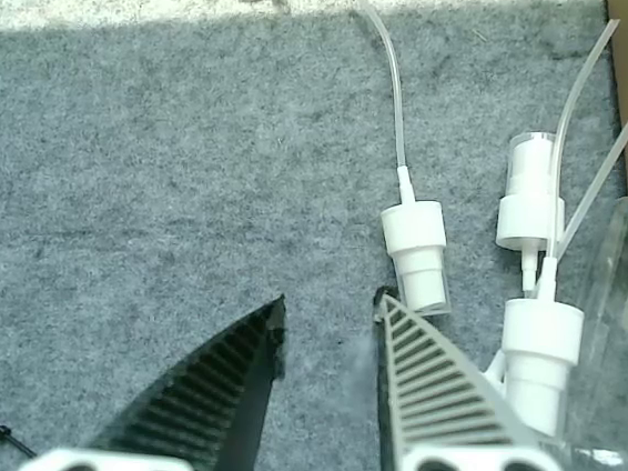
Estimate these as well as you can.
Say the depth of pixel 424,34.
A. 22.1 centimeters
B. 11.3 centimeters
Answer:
A.
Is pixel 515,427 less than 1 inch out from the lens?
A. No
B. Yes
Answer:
A.
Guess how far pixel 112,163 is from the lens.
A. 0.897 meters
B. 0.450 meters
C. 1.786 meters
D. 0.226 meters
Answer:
D.
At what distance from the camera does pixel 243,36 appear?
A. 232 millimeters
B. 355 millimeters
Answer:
A.
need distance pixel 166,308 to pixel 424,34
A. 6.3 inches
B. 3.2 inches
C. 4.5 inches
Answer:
A.
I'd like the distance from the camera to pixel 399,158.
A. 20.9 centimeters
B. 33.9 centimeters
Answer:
A.
